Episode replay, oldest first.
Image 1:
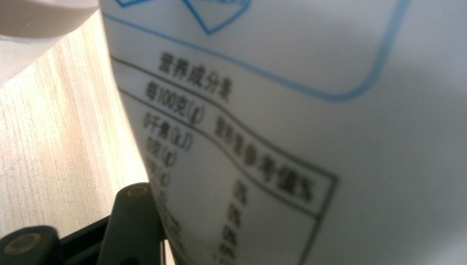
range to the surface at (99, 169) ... 0.152 m
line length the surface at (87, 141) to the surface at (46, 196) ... 0.040 m
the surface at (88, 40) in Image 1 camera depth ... 0.182 m
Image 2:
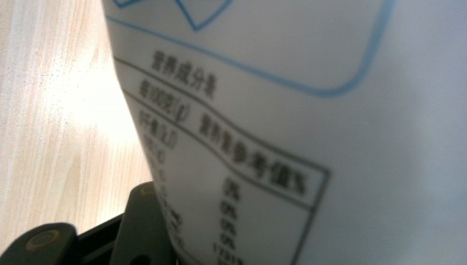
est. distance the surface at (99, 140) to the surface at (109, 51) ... 0.076 m
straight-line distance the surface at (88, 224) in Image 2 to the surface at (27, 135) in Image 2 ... 0.096 m
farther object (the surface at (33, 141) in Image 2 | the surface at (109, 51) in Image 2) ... the surface at (109, 51) in Image 2
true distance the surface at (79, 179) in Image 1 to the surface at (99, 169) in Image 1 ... 0.014 m
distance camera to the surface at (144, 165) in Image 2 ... 0.295 m
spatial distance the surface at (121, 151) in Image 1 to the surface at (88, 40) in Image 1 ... 0.090 m
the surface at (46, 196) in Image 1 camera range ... 0.121 m
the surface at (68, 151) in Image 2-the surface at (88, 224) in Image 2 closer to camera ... the surface at (68, 151) in Image 2
